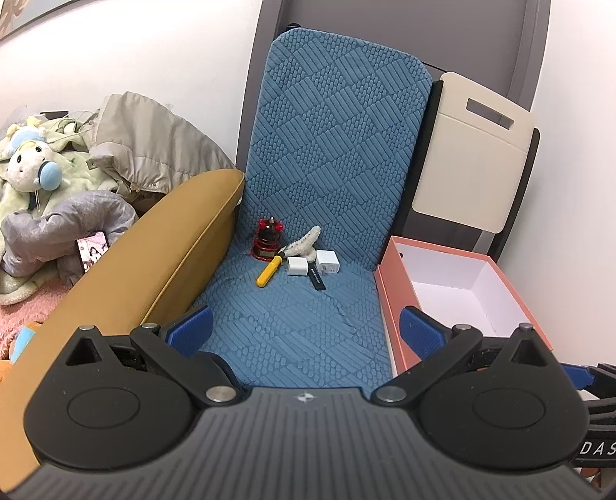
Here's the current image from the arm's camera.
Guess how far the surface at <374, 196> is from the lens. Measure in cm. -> It's 63cm away.
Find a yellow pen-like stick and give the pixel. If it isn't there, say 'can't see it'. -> <269, 271>
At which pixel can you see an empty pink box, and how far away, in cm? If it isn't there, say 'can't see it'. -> <454, 284>, 70cm
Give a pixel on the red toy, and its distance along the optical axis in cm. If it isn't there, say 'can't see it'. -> <267, 242>, 66cm
